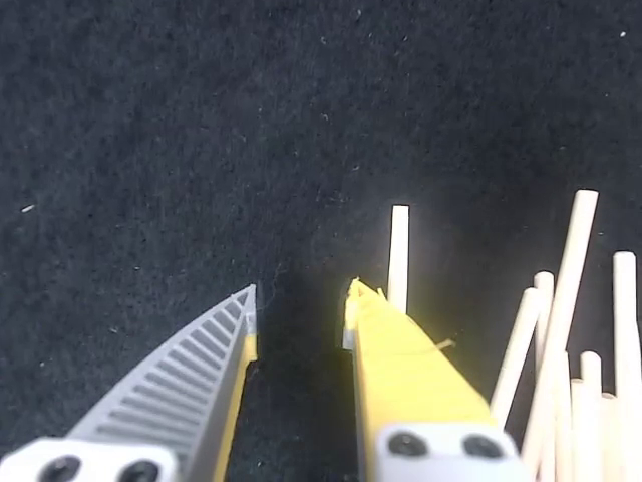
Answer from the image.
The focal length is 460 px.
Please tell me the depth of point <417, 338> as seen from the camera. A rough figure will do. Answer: Approx. 11 cm.
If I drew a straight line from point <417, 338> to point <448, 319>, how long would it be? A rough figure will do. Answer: Approx. 4 cm.
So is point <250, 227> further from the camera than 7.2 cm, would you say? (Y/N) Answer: Y.
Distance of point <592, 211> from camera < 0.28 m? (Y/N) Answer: Y.
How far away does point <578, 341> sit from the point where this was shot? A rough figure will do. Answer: Approx. 15 cm.
